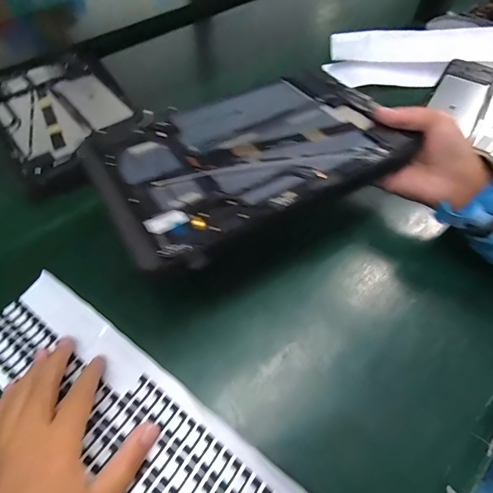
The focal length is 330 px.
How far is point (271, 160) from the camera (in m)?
0.26
